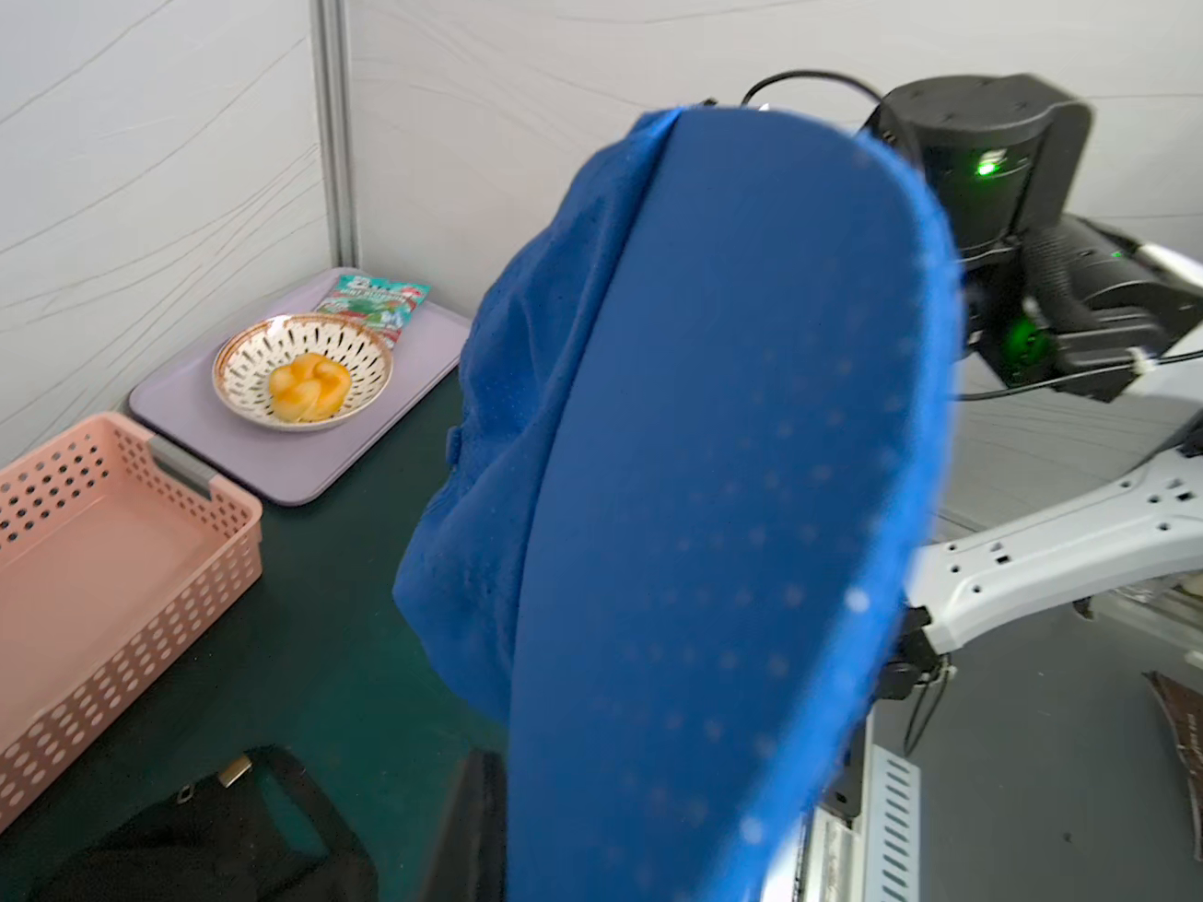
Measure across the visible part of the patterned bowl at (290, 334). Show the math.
Actual size ~ 19.8 cm
Opposite edges: (213, 372), (391, 372)
Apparent size = 391 - 213 = 178 px
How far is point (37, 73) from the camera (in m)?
0.507
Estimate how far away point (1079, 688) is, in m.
0.596
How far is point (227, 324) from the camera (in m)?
0.798
